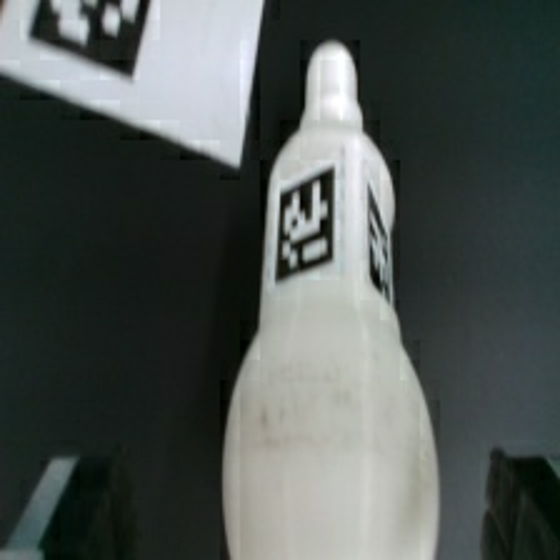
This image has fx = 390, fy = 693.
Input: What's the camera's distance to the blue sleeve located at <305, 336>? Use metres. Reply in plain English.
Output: This photo doesn't show any blue sleeve.
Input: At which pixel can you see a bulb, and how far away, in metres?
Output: <321, 376>, 0.095 m
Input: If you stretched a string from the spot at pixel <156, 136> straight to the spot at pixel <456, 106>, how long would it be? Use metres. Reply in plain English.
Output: I'd say 0.139 m.
